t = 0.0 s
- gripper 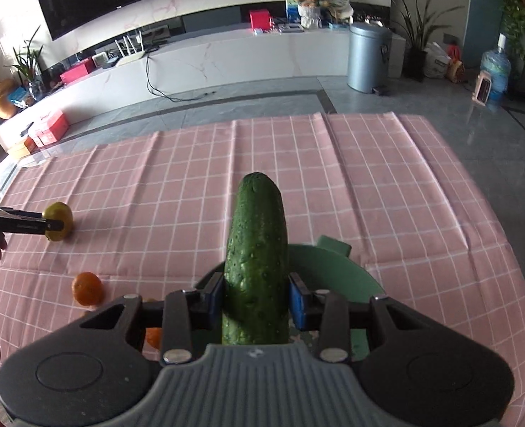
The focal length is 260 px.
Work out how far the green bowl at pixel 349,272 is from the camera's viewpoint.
The camera's distance to the green bowl at pixel 349,272 comes out to 22.8 centimetres.
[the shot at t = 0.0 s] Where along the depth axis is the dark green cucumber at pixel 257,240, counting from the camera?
The dark green cucumber at pixel 257,240 sits 13.1 centimetres from the camera.
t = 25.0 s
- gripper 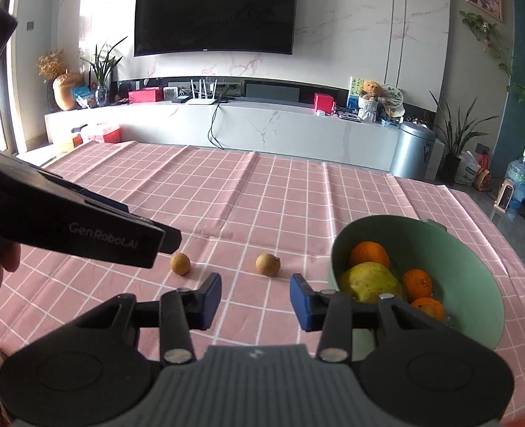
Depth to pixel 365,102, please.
From the viewpoint of this photo, pixel 365,102 is 160.0 centimetres away.
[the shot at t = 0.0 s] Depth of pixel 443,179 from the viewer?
In camera coordinates, pixel 443,179 has a depth of 37.6 centimetres.
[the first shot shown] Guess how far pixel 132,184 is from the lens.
From where the picture was taken, pixel 132,184 is about 43.2 centimetres away.
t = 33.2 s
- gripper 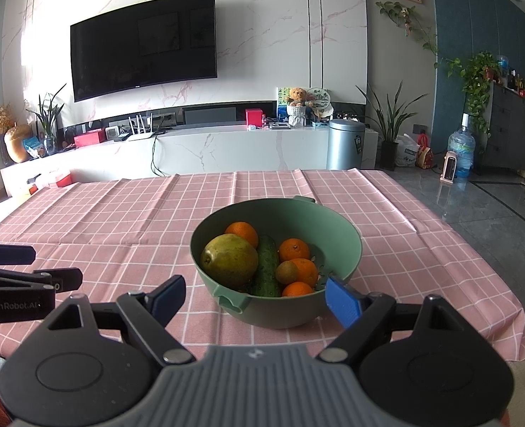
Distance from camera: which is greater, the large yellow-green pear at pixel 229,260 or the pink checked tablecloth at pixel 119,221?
Given the large yellow-green pear at pixel 229,260 and the pink checked tablecloth at pixel 119,221, the farther one from the lens is the pink checked tablecloth.
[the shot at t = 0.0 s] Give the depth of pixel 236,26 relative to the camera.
The depth of pixel 236,26 is 144.7 centimetres.
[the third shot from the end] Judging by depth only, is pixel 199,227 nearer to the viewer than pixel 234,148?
Yes.
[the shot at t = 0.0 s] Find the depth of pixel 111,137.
The picture puts pixel 111,137 at a depth of 131.8 centimetres.
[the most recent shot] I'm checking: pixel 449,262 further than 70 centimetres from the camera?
No.
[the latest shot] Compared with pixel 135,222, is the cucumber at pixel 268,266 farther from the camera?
No.
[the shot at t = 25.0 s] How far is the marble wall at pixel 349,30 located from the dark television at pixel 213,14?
The Euclidean distance from the marble wall at pixel 349,30 to the dark television at pixel 213,14 measures 93.2 centimetres.
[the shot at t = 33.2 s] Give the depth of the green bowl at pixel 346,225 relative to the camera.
The distance from the camera to the green bowl at pixel 346,225 is 31.6 centimetres.
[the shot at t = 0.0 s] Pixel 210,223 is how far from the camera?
The depth of pixel 210,223 is 36.5 centimetres.
